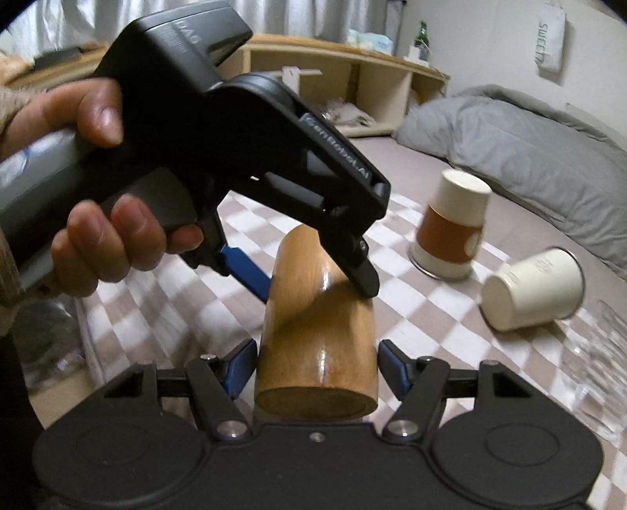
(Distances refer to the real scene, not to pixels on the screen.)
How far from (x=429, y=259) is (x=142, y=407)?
0.975 ft

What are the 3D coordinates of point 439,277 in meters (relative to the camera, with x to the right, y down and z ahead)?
(0.129, 0.005, 0.302)

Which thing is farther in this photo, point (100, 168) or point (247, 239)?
point (247, 239)

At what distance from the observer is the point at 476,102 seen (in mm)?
813

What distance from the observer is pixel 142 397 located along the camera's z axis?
0.06 metres

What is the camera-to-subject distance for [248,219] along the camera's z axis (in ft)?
1.18

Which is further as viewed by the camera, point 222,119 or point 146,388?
point 222,119

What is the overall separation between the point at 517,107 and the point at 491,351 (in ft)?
3.59

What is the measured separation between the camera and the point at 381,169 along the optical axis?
0.72m

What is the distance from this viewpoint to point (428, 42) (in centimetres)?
99.4

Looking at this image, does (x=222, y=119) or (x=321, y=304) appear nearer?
(x=222, y=119)

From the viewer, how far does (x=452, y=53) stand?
3.159ft

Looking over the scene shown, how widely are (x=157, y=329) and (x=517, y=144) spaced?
101.1cm

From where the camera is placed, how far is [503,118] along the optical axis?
0.75 meters

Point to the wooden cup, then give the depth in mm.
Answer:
(318,337), 119 mm

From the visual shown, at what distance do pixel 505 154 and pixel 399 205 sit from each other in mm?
603

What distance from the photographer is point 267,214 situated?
37.2cm

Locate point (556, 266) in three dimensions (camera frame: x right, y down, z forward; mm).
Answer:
(233, -8, 221)
